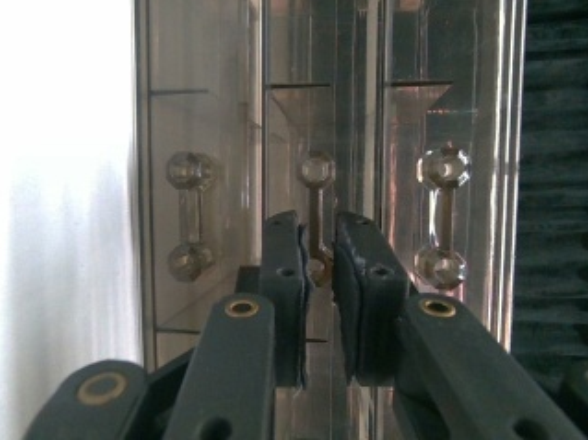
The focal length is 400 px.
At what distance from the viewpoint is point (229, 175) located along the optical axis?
11.3cm

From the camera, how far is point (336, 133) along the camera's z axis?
0.105m

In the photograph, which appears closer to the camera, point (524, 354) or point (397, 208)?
point (397, 208)

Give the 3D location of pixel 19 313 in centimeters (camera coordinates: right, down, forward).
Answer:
(-5.4, 1.8, 7.6)

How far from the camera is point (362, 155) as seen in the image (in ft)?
0.340

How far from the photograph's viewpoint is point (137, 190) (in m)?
0.115

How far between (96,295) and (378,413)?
7.6 centimetres

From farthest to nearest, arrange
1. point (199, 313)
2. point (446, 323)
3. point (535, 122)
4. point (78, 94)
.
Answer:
point (535, 122), point (199, 313), point (78, 94), point (446, 323)

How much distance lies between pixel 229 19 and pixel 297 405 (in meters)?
0.105

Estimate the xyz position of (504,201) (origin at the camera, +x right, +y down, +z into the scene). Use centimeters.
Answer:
(5.4, -0.5, 10.5)

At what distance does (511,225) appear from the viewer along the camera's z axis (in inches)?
4.14

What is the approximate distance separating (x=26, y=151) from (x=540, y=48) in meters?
2.476

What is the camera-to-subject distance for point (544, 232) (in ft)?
6.735

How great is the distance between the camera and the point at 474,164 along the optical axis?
10.6 centimetres

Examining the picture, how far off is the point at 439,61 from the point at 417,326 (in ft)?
0.243

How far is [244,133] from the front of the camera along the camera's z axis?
112 millimetres

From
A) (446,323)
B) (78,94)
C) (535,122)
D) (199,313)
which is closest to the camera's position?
(446,323)

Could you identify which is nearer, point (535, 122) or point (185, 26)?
point (185, 26)

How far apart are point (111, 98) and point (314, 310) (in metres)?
0.077

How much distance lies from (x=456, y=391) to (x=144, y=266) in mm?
93

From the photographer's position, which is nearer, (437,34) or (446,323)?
(446,323)

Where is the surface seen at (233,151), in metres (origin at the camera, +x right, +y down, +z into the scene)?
(-0.017, -0.019, 0.112)

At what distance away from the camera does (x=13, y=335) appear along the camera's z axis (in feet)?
0.246
